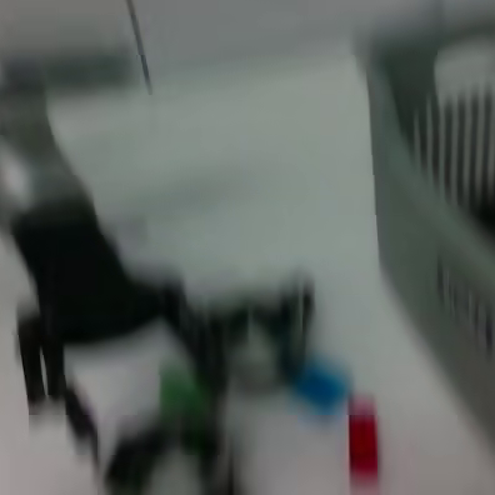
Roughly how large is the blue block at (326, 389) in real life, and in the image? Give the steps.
Physical size ≈ 3.8 cm
Opposite edges: (301, 373), (346, 403)
Apparent size = √((346 - 301)² + (403 - 373)²) = 54 px
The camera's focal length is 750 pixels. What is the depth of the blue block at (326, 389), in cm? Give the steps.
Depth = focal length × physical size / apparent size = 750 × 3.8 / 54 = 52.8 cm
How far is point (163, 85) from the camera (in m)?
0.855
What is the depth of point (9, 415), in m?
0.542
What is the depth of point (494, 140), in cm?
54.8
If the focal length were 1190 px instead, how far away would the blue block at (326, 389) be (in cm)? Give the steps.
Depth = focal length × physical size / apparent size = 1190 × 3.8 / 54 = 83.7 cm
